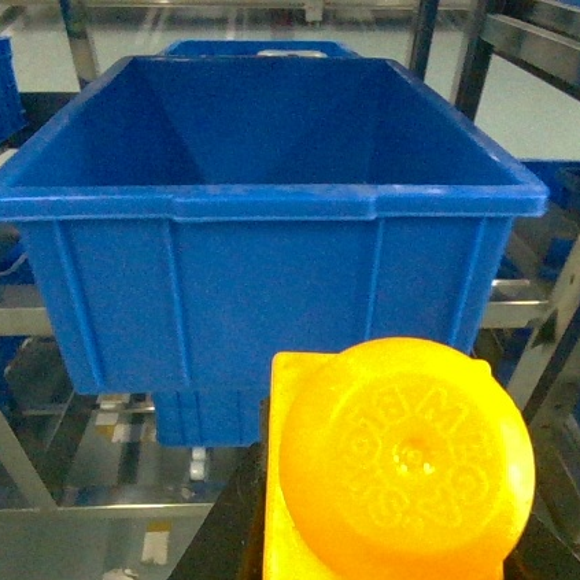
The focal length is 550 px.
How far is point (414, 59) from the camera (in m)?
1.094
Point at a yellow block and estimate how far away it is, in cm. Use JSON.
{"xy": [395, 495], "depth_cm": 6.3}
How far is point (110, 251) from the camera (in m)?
0.358
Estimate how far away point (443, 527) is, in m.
0.061
